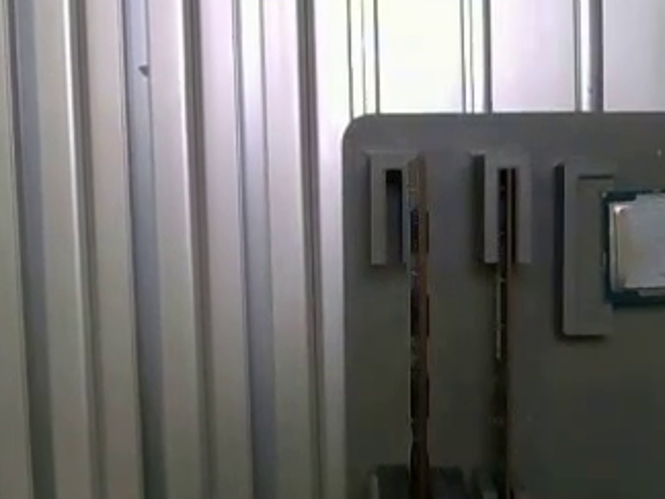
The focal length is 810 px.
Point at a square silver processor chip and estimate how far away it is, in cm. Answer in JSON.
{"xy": [655, 226], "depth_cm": 26.7}
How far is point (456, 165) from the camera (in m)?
0.277
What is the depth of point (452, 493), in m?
0.147
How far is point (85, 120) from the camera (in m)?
0.281
